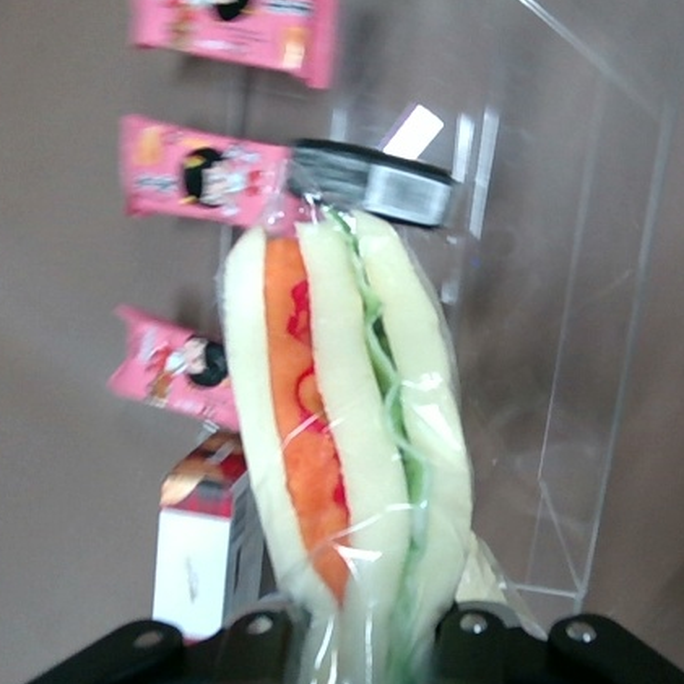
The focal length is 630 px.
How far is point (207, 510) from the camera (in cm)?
34.0
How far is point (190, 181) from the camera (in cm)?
35.5
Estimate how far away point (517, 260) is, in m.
0.409
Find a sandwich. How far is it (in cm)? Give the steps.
Location: (337, 338)
Endpoints: (255, 494), (466, 455)
Size in the image = √((466 − 255)² + (494 − 455)²) = 215 px
Actual size ≈ 4.3 cm
Depth = focal length × actual size / size in the image = 630 × 4.3 / 215 = 12.6 cm
